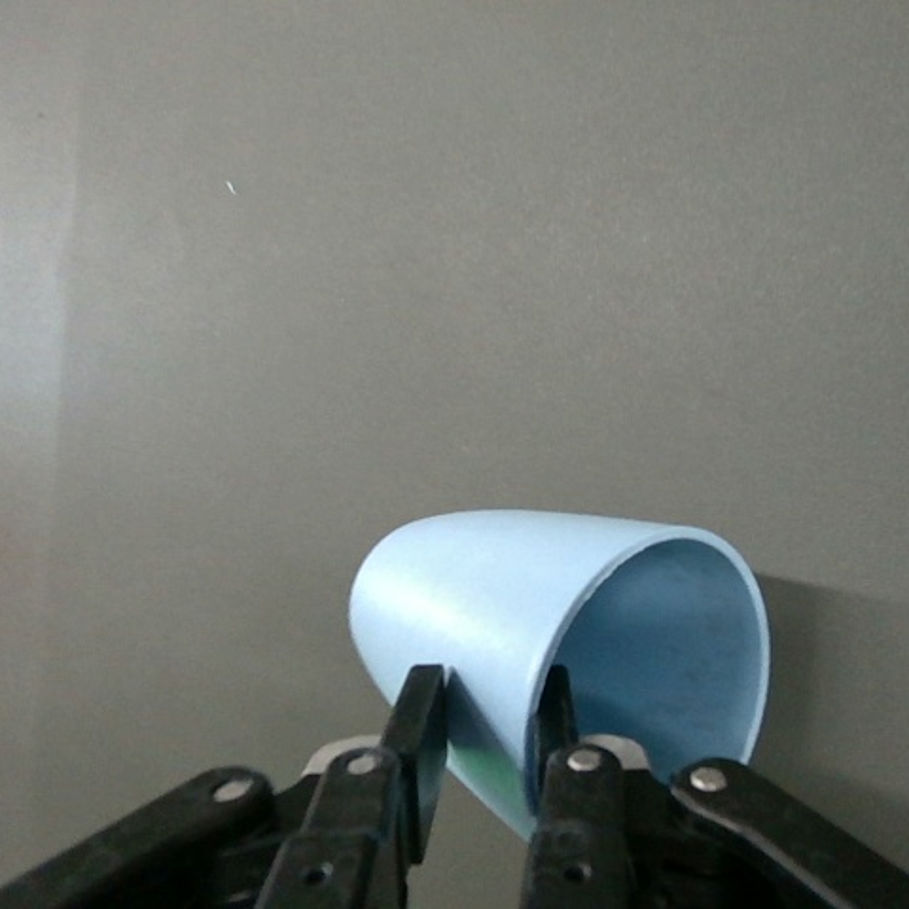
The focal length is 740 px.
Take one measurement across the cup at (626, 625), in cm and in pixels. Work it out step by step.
True size ≈ 7.5 cm
Opposite edges: (446, 688), (756, 581)
Size in the image = √((756 − 446)² + (688 − 581)²) = 328 px
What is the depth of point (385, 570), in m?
0.190
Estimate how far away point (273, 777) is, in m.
0.308
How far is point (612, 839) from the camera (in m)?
0.093
